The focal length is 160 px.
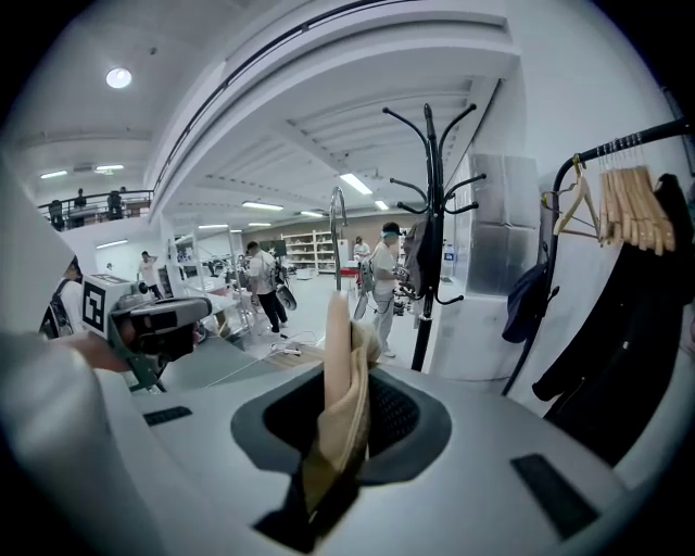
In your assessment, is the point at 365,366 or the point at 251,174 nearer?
the point at 365,366

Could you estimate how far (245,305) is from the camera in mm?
2609

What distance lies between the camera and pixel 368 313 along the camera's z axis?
11.174 ft

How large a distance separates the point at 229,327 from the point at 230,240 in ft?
5.000

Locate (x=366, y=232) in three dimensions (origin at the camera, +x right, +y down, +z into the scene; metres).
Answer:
(0.611, -1.496, 5.099)

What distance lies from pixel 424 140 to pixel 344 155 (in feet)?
7.937

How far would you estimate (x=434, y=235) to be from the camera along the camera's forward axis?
1.611 ft

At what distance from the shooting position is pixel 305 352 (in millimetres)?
2113

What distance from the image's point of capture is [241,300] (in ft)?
8.210

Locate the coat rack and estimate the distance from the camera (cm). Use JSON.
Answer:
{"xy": [429, 206], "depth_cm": 48.0}

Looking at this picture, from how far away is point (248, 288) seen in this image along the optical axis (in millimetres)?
2824

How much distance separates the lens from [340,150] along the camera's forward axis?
209.4 cm

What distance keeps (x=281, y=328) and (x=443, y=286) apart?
283.9cm

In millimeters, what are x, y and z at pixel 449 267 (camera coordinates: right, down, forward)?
(692, -82, 1012)

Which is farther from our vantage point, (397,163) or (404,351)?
(397,163)

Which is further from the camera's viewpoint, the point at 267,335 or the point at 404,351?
the point at 267,335

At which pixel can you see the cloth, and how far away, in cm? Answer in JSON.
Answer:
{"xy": [345, 408], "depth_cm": 7.0}

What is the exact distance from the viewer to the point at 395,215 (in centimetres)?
473.8

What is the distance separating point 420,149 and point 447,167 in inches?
33.23
